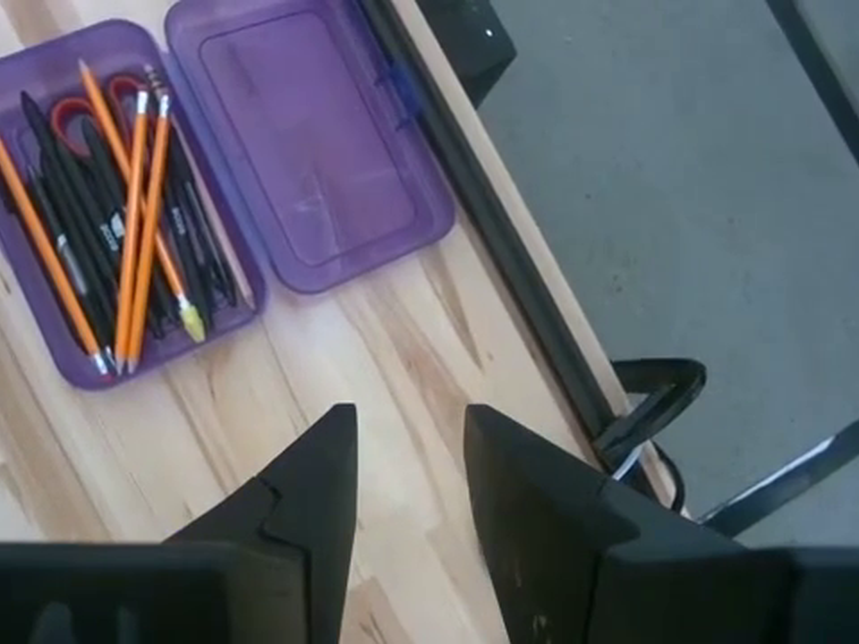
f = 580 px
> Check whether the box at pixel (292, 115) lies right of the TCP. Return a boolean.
false
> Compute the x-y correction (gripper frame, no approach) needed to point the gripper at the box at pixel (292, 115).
60 millimetres left, then 51 millimetres up
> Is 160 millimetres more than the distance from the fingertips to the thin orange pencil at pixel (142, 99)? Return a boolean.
false
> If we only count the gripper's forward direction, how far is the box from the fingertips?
352 millimetres
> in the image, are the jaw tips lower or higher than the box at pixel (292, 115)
lower
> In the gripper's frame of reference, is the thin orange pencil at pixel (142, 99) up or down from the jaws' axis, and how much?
62 millimetres up
